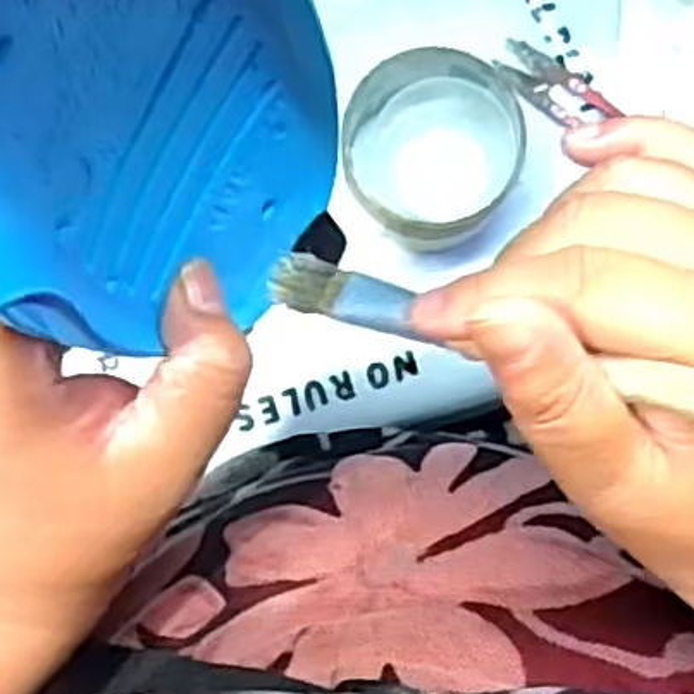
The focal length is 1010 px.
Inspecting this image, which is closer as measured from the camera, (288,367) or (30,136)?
(30,136)

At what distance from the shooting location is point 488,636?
0.294 metres

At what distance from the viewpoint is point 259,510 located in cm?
36.0

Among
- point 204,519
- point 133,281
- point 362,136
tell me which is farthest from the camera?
point 362,136

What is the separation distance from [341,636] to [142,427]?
94 mm

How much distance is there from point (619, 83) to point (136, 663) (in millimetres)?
356

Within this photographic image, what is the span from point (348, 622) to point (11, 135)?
0.186 m

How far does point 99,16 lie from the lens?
0.171 metres

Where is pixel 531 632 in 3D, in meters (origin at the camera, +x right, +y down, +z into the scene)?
(0.054, 0.084, 0.295)

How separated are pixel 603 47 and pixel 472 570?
0.302 meters

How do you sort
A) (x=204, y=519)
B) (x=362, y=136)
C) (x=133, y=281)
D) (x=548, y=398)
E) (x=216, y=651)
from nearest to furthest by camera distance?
1. (x=548, y=398)
2. (x=133, y=281)
3. (x=216, y=651)
4. (x=204, y=519)
5. (x=362, y=136)

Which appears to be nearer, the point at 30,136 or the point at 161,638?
the point at 30,136

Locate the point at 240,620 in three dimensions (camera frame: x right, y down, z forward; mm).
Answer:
(-33, 85, 317)

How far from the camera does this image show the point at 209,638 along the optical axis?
316mm

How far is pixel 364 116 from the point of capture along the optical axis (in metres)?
0.467

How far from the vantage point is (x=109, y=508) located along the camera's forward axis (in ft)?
0.832

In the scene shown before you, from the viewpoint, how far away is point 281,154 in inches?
10.56

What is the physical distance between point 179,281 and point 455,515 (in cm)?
13.4

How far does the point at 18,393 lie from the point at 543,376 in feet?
0.387

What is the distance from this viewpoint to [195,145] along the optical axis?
0.235 m

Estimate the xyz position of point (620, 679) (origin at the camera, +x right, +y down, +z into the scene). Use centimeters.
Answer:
(7.9, 9.6, 28.8)

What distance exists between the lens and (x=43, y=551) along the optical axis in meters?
0.254

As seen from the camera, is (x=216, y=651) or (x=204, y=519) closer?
(x=216, y=651)
